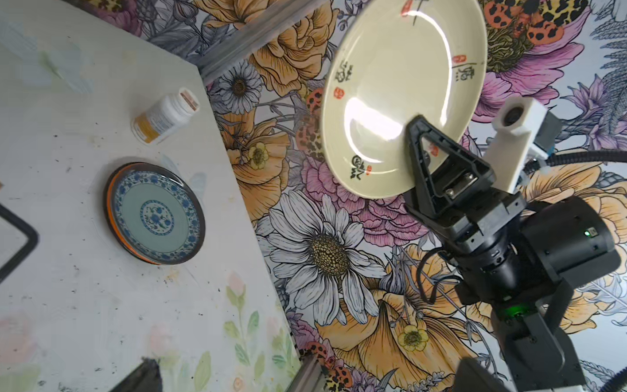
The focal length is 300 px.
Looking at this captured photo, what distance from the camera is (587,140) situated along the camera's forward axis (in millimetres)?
536

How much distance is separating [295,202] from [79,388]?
0.505 m

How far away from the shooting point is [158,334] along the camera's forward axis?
39.8 cm

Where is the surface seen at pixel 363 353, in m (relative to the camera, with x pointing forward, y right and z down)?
(0.703, 0.119, 0.353)

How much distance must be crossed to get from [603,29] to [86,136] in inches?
32.63

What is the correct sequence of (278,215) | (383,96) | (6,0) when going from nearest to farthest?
(383,96)
(6,0)
(278,215)

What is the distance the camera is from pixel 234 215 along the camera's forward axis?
0.643 m

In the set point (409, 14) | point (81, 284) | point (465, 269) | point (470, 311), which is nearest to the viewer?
point (409, 14)

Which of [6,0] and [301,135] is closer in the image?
[6,0]

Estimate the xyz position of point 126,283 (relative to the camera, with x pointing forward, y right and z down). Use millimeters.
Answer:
(385, -246, 108)

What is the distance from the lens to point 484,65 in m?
0.243

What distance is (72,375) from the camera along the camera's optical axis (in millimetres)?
299

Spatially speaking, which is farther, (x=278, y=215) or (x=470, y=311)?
(x=278, y=215)

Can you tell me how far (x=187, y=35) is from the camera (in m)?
0.656

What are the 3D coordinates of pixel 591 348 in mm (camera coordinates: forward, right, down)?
(556, 520, 268)

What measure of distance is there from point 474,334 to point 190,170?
65.8 cm

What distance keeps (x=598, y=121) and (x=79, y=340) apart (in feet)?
2.700

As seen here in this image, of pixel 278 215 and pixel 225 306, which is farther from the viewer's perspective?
pixel 278 215

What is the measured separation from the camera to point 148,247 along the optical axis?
1.347 feet

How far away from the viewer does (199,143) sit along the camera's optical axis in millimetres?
621

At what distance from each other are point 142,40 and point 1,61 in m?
0.267

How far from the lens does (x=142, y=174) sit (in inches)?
17.66

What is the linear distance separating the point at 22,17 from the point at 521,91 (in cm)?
78.2
